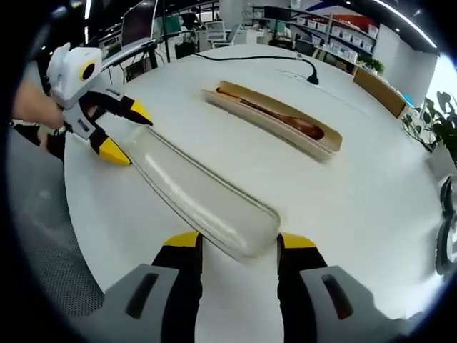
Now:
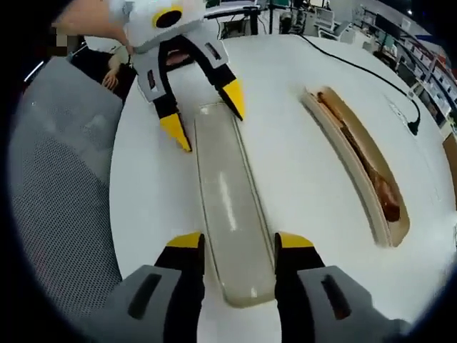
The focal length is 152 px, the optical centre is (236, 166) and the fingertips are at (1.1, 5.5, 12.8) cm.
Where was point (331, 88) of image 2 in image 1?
[224, 80]
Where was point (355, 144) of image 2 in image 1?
[258, 106]
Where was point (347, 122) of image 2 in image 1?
[245, 96]
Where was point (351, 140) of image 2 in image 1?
[253, 105]
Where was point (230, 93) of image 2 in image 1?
[137, 109]
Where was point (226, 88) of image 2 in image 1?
[132, 108]
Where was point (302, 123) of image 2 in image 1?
[211, 114]
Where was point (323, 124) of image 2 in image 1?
[228, 107]
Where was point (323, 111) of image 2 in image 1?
[224, 98]
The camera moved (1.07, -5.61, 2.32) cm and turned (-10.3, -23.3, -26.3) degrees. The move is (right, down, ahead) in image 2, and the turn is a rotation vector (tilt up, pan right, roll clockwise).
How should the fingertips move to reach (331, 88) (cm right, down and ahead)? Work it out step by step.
Match in image 1: (224, 80)
Lens distortion: too large to triangulate
Depth by eye ≈ 17.0 cm
Right of the camera ≈ 14.2 cm
Down from the camera ≈ -11.6 cm
Offset = (right, down, depth) - fingertips = (14.2, -11.6, 17.0) - (1.1, 5.5, 12.8) = (13.1, -17.1, 4.2) cm
Would the fingertips close on that exact spot? no
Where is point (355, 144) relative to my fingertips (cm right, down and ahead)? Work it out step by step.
Match in image 1: (258, 106)
Lens distortion: significant, but it mostly cancels in the depth
With the camera's turn undone = (258, 106) rotated by (10.3, 23.3, 26.3) degrees = (376, 94)
Parallax in y = 94 - 144 = -50 px
Pixels from centre = 94 - 166 = -72 px
Depth = (focal length · move down - pixels from centre · move ahead) / parallax = (152 · (-5.61) - (-72) · 2.32) / (-50) = (-852.72 - (-167.04)) / (-50) = -685.68 / (-50) = 13.7 cm
Right of the camera ≈ 14.2 cm
Down from the camera ≈ -2.6 cm
Offset = (right, down, depth) - fingertips = (14.2, -2.6, 13.7) - (1.1, 5.5, 12.8) = (13.1, -8.1, 0.9) cm
Would the fingertips close on that exact spot? no
